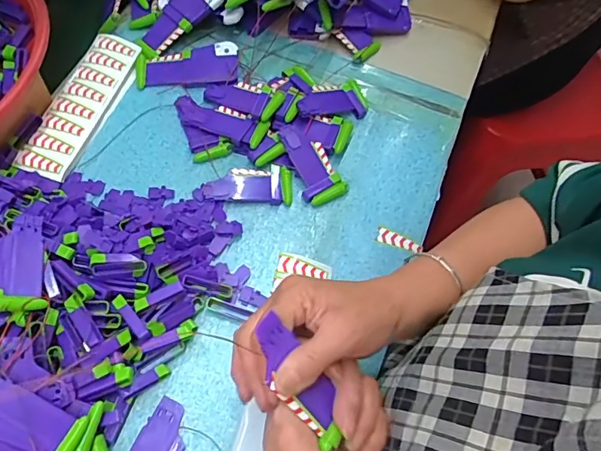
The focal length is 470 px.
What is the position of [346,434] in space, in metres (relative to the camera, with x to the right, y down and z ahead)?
(0.027, 0.130, 0.297)

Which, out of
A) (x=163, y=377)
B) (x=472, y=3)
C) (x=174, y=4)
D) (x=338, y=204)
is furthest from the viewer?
(x=472, y=3)

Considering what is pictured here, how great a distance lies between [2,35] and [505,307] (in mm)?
506

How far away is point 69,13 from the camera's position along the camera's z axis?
0.640 m

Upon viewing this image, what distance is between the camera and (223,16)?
560mm

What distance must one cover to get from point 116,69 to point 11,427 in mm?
384

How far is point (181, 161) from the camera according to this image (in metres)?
0.501

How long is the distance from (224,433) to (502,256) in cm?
26.9

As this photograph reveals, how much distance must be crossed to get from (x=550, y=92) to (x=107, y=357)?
0.869 meters

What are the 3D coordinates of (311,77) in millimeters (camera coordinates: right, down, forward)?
(11, -177, 578)

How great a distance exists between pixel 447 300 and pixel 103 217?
0.317 metres

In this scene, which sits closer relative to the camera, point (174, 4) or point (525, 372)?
point (525, 372)

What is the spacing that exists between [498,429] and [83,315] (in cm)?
31.0

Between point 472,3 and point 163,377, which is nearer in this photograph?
point 163,377

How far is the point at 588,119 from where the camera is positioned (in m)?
0.960

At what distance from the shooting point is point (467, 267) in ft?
1.331

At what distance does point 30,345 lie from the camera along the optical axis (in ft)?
1.136

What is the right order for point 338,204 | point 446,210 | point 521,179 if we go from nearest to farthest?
point 338,204
point 446,210
point 521,179

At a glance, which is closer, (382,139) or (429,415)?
(429,415)

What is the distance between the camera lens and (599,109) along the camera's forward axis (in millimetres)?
957

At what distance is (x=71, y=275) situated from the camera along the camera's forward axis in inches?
15.30

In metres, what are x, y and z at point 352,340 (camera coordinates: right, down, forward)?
(0.032, 0.072, 0.301)

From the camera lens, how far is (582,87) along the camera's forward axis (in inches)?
36.71
